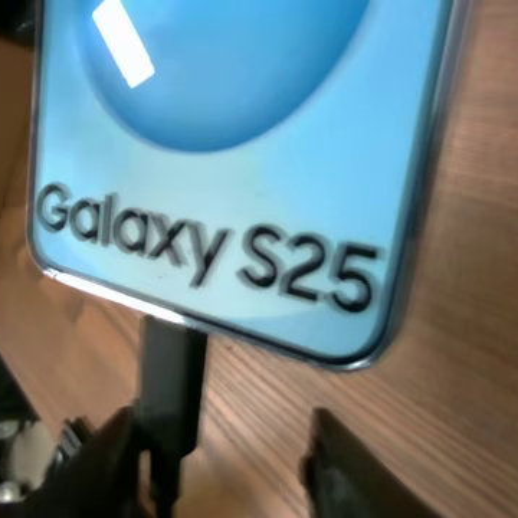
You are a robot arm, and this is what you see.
| gripper centering move for the phone @ (239, 114) (m) | 0.002 to the right / 0.062 up |
